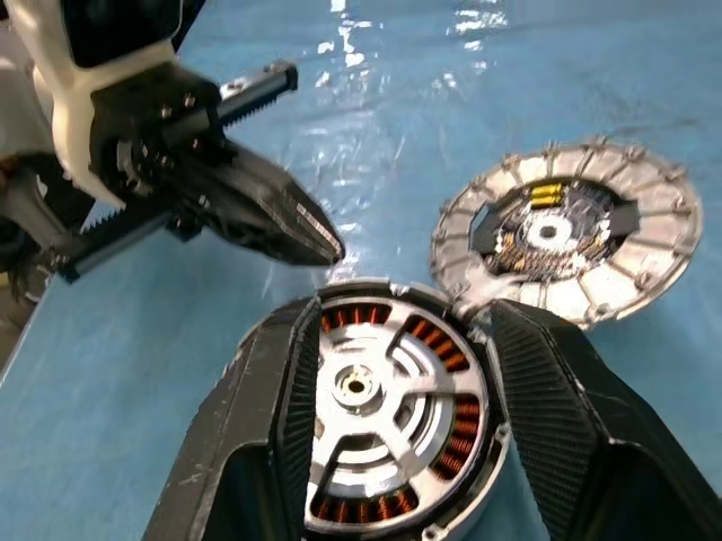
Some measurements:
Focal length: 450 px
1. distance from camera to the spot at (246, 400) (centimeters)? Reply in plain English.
6.6cm.
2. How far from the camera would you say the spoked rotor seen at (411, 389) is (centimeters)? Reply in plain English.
Roughly 14.1cm from the viewpoint.
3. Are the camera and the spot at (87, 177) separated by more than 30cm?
no
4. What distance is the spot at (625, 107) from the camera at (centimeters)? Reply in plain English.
Its depth is about 30.0cm.
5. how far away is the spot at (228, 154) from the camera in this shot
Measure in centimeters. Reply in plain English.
About 16.0cm.
